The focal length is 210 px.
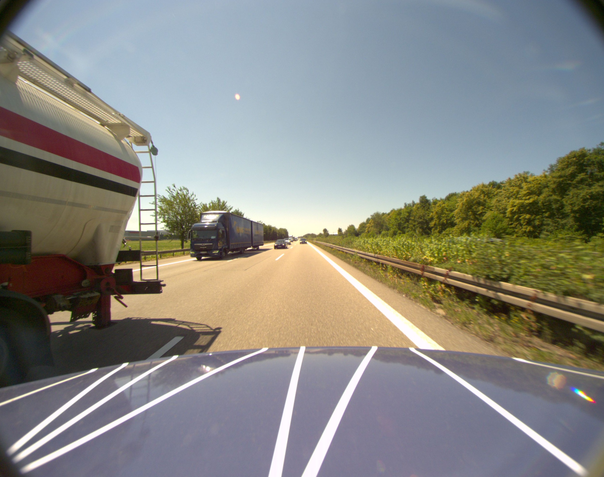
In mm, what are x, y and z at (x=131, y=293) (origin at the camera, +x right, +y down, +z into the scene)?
(-3412, 1046, 4202)

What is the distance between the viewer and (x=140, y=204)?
3.72 metres

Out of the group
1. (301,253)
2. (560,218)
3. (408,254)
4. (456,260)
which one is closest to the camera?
(456,260)

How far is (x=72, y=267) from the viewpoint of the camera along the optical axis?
3007 mm

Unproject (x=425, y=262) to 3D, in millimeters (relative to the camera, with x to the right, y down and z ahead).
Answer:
(3179, 566, 5522)

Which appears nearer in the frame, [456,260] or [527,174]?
[456,260]

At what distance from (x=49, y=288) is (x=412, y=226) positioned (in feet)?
258

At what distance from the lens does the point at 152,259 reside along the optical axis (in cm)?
433

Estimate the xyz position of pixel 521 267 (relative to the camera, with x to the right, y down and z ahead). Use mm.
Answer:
(4356, 525, 4229)

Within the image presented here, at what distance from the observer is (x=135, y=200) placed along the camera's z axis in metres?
3.48

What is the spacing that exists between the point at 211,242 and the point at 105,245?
45.1 ft

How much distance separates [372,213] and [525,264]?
74822 mm

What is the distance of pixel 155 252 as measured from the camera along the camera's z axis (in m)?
4.19

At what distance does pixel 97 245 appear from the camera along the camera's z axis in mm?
3186

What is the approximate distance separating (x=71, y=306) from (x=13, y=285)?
1.98 ft

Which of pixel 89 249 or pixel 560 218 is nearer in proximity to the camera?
pixel 89 249

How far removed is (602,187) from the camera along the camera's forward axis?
92.8 feet

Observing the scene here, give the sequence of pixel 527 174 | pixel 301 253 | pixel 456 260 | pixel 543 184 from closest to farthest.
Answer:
pixel 456 260 → pixel 301 253 → pixel 543 184 → pixel 527 174

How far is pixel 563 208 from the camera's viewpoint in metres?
30.5

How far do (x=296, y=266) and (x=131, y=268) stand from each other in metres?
8.82

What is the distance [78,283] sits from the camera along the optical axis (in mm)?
3181

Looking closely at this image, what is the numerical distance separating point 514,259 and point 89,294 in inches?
264

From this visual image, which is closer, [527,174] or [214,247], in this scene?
[214,247]
